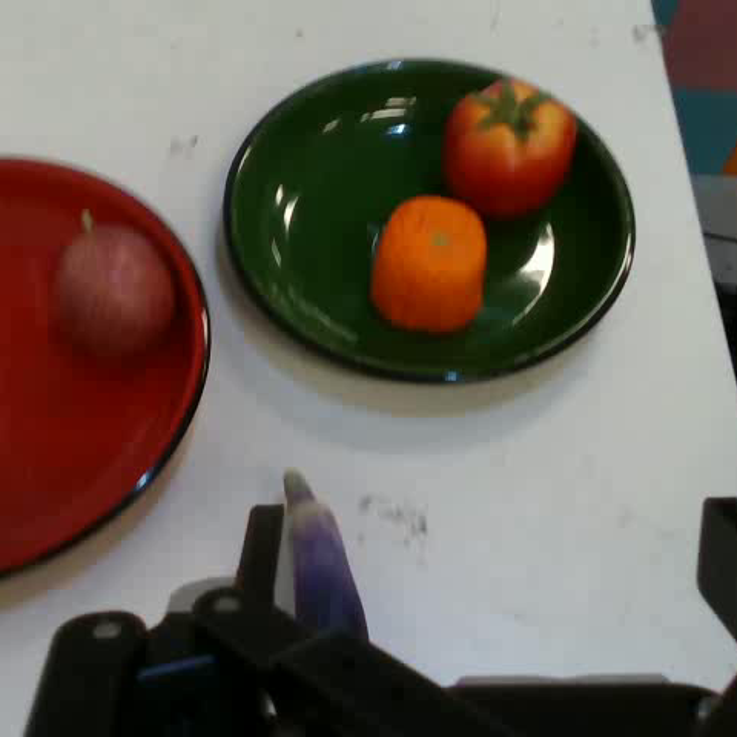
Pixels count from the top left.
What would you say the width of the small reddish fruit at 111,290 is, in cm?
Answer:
Close to 6.0 centimeters.
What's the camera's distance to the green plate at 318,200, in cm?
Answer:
Depth: 54.8 centimeters.
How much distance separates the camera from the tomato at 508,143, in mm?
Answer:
The tomato at 508,143 sits about 495 millimeters away.
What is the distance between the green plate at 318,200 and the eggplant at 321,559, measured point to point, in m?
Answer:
0.234 meters
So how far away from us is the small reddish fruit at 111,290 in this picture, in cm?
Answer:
Close to 45.4 centimeters.
